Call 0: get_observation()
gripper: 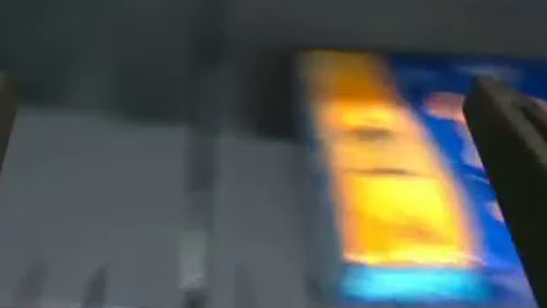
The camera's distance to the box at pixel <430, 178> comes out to 30.9 centimetres.
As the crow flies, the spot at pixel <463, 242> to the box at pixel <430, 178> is 3.6 centimetres.
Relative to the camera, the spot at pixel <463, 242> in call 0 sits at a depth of 28.8 centimetres.
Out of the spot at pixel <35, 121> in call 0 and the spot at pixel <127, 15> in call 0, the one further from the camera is the spot at pixel <127, 15> in call 0.
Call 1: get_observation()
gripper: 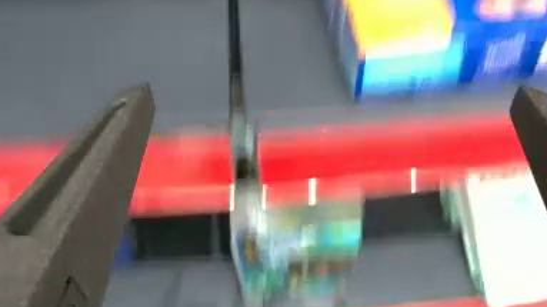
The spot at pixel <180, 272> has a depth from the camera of 65.7 centimetres.
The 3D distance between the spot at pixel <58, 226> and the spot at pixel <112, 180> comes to 1.9 centimetres.
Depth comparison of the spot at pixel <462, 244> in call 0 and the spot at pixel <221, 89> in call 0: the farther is the spot at pixel <221, 89> in call 0.
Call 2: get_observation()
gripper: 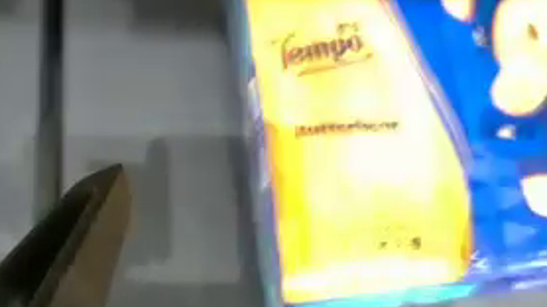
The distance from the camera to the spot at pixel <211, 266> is 22.1 centimetres.
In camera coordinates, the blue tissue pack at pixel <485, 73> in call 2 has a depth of 20.4 centimetres.
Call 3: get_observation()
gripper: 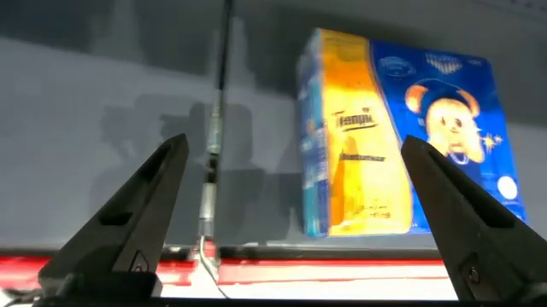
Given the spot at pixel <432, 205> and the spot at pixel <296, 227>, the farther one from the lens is the spot at pixel <296, 227>.
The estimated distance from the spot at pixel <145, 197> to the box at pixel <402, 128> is 17.0 centimetres.
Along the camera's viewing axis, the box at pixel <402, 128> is 19.4 centimetres out.
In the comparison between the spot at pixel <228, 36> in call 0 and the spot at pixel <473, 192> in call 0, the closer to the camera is the spot at pixel <473, 192> in call 0.
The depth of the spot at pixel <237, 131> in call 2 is 24.2 centimetres.
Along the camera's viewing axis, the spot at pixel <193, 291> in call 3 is 18.8 centimetres out.
